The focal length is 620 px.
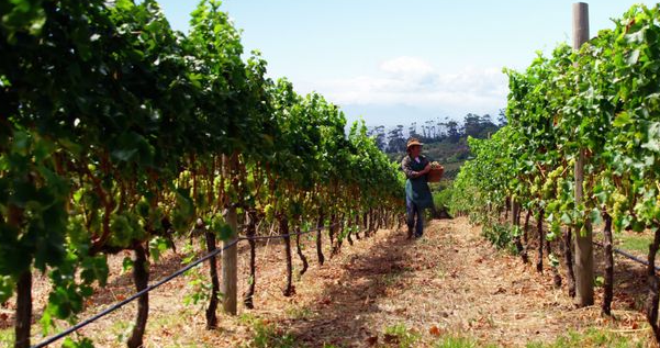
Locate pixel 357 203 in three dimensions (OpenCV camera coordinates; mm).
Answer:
(691, 712, 14911)

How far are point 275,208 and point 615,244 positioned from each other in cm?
656

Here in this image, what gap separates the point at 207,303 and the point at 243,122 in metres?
1.91

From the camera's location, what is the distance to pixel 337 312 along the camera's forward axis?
6367 mm

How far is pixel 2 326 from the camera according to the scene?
7453 mm

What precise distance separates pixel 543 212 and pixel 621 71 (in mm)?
3683

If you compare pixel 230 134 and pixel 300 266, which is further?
pixel 300 266

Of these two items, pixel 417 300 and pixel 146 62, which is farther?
pixel 417 300

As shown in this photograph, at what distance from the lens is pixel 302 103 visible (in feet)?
32.6

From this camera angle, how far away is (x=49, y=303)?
303 cm

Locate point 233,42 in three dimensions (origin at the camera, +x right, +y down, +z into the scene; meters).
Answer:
(-0.78, -1.10, 5.49)

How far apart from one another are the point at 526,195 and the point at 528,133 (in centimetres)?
147

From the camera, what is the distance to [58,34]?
287cm

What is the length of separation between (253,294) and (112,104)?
14.9ft

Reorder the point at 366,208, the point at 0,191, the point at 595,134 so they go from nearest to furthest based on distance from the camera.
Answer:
the point at 0,191 → the point at 595,134 → the point at 366,208

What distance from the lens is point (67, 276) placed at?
8.71ft

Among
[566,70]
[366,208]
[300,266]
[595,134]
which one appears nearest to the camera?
[595,134]

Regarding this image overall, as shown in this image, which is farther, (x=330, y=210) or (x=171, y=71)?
(x=330, y=210)

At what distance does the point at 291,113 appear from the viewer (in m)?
8.51

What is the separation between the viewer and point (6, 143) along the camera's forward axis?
273 cm

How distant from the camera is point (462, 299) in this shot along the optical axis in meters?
6.62

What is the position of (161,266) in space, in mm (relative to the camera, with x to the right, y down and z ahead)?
(-2849, 1617, 11430)

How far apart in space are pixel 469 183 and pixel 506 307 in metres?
17.6
